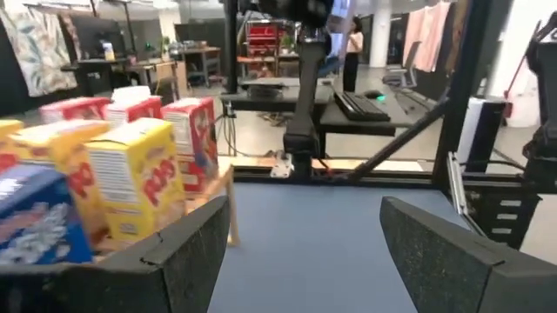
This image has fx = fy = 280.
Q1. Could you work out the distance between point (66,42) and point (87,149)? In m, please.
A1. 6.117 m

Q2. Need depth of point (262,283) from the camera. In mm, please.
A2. 466 mm

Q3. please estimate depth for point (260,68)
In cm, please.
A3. 494.5 cm

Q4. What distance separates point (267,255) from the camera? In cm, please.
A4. 52.5 cm

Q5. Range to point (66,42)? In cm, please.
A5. 480.3 cm

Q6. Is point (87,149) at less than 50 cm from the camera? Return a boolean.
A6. true

